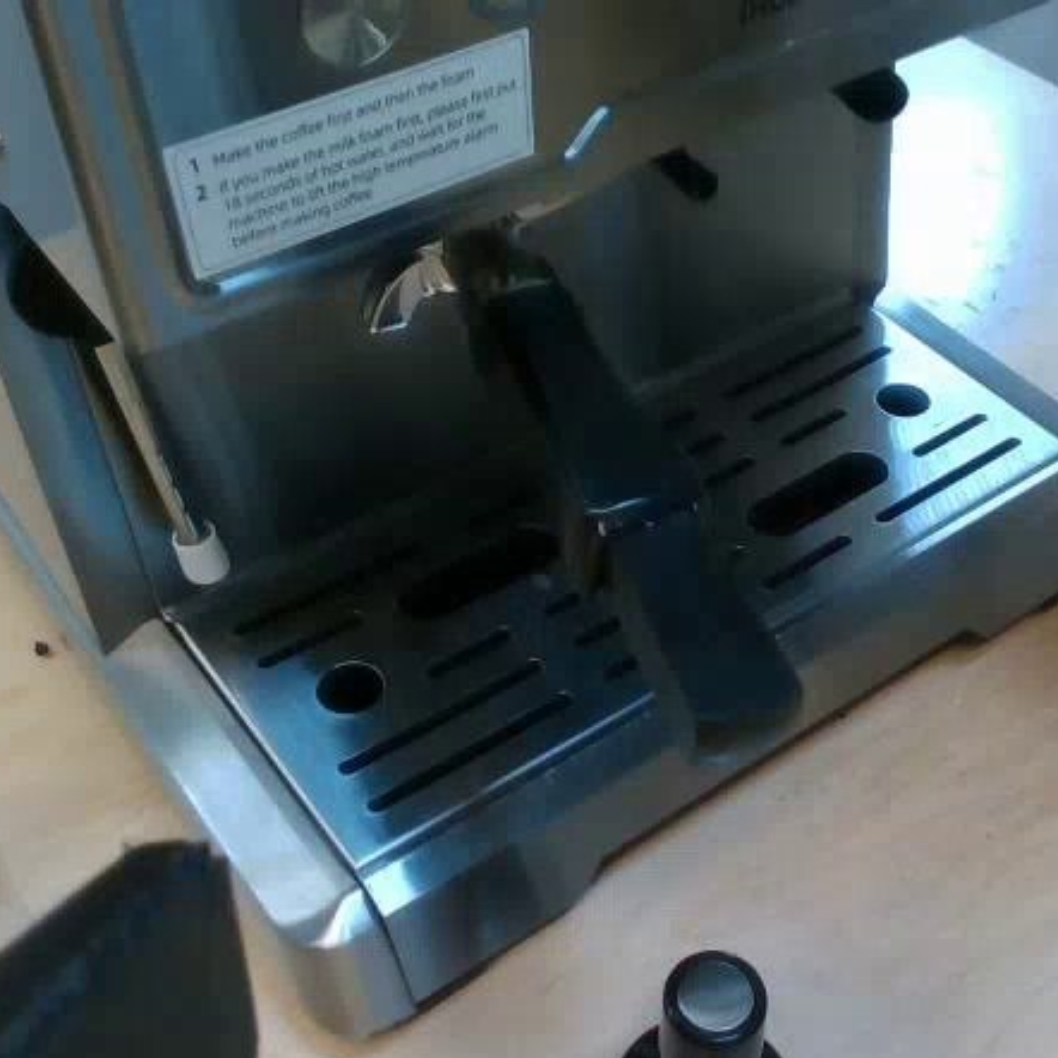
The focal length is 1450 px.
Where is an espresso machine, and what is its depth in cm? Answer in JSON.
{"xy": [422, 384], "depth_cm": 43.8}
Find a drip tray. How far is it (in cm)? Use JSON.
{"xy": [455, 712], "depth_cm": 41.1}
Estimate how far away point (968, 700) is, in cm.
49.0
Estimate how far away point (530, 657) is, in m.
0.43
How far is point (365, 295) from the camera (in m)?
0.37
